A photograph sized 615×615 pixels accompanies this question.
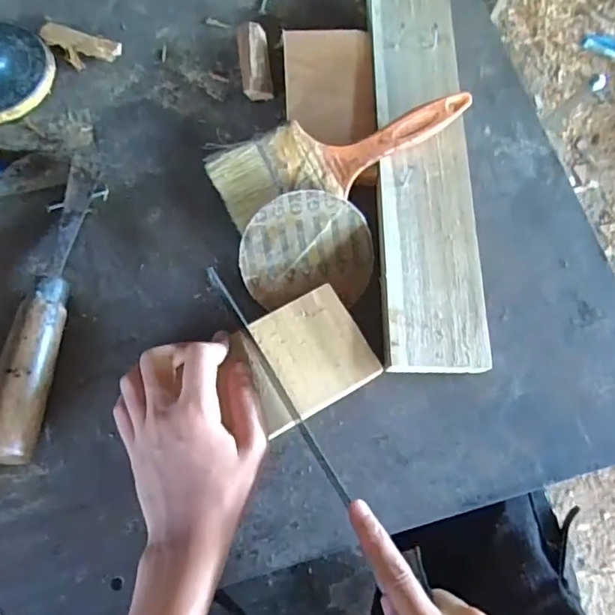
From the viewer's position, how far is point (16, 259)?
15.71 inches

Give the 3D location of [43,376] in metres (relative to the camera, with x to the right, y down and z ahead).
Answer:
(-0.164, 0.043, 0.346)

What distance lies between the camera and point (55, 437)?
354mm

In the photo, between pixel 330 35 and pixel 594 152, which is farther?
pixel 594 152

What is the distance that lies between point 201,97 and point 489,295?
0.27 m

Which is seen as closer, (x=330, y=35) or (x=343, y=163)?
(x=343, y=163)

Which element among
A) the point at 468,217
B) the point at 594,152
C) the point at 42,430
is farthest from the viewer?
the point at 594,152

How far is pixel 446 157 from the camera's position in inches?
16.15

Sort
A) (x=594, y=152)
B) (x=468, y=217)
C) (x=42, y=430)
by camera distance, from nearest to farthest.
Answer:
(x=42, y=430), (x=468, y=217), (x=594, y=152)

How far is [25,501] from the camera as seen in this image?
341 millimetres

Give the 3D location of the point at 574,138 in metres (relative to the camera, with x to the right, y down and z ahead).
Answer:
(0.688, -0.437, 1.438)

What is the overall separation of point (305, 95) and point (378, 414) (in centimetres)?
24.5

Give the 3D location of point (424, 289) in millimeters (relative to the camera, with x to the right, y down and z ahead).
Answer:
(78, -12, 375)

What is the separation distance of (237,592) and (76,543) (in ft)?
1.07

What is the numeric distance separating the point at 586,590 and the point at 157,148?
3.609 ft

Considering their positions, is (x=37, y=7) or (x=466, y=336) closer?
(x=466, y=336)

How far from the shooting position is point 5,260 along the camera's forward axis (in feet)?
1.30

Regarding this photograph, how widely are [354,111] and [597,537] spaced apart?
3.340 ft

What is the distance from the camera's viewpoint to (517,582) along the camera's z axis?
35.5 cm

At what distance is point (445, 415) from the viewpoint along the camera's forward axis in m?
0.37

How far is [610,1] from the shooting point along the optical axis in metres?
1.56

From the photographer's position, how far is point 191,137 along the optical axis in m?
0.43

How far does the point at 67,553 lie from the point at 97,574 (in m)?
0.02
